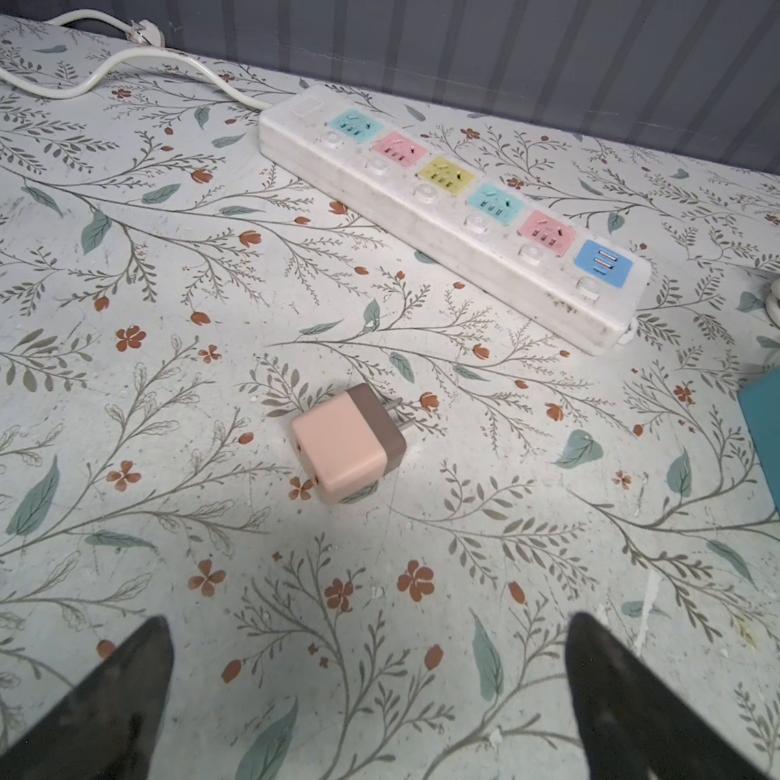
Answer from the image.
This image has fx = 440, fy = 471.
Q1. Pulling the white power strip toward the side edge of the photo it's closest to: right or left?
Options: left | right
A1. right

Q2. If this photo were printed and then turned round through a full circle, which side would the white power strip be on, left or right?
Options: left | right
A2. right

